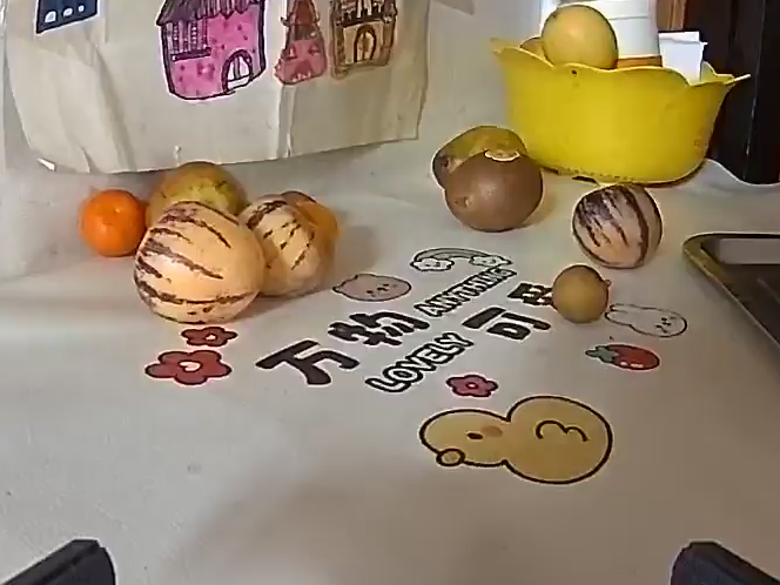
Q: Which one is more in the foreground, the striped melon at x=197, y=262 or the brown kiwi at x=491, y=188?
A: Pretty sure it's the striped melon.
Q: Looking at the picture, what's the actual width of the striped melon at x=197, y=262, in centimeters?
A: Approximately 5.0 cm.
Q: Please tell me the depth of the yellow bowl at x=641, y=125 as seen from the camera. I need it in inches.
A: 24.6 in or so.
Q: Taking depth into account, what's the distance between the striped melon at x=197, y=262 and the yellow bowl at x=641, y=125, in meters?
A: Best guess: 0.414 m.
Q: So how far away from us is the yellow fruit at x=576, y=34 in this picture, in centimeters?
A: 59.5 cm, roughly.
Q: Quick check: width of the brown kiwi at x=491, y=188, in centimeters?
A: Something like 6.0 cm.
